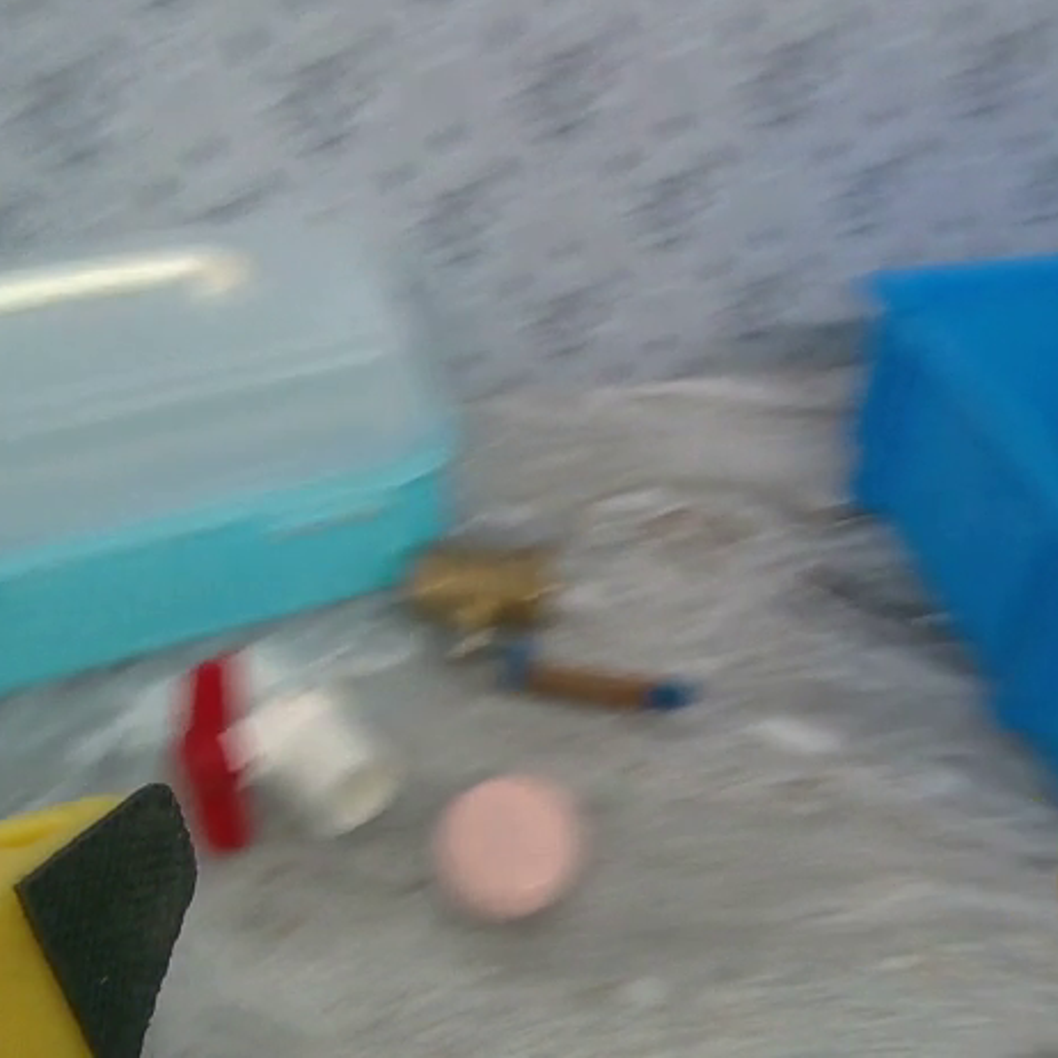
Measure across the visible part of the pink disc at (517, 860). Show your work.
Actual size ≈ 4.7 cm
Opposite edges: (478, 783), (542, 910)
Size in pixels = √((542 - 478)² + (910 - 783)²) = 142 px
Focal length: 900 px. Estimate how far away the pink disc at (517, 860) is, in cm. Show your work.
Depth = focal length · actual size / size in pixels = 900 · 4.7 / 142 = 29.8 cm
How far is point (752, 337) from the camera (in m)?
0.557
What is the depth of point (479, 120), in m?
0.445
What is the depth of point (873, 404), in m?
0.409
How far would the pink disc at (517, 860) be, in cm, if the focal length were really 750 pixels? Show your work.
Depth = focal length · actual size / size in pixels = 750 · 4.7 / 142 = 24.8 cm
